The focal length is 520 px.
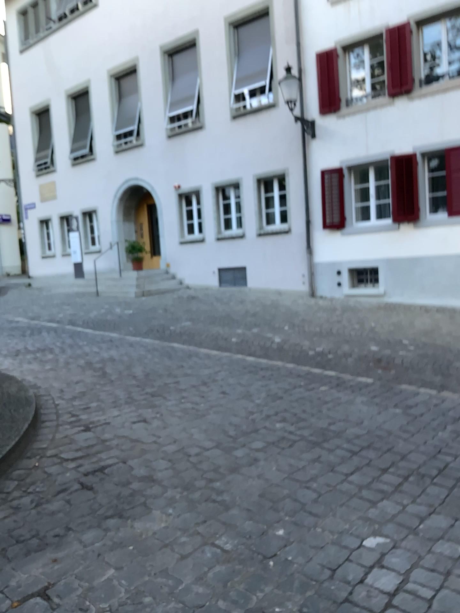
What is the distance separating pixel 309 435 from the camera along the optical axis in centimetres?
367

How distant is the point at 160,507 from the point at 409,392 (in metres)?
3.02

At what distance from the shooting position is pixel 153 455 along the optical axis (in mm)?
3252

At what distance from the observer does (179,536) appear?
7.64ft

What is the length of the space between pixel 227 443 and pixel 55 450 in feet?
3.66

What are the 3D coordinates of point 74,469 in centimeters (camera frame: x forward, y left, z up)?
(301, 90, -99)

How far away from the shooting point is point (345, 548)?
89.2 inches

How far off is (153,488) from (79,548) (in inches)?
24.0

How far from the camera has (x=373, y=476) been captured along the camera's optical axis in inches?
118

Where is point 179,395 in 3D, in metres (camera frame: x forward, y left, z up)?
(4.68, 0.45, -0.86)

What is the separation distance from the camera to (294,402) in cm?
455

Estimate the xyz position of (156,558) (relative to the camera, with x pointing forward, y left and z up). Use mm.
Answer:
(2170, 308, -1085)

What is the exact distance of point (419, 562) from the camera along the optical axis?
7.15ft

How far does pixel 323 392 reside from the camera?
4891 mm

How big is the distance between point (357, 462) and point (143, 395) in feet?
7.01

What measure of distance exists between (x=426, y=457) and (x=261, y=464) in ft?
3.53

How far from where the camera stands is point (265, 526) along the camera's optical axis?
243cm
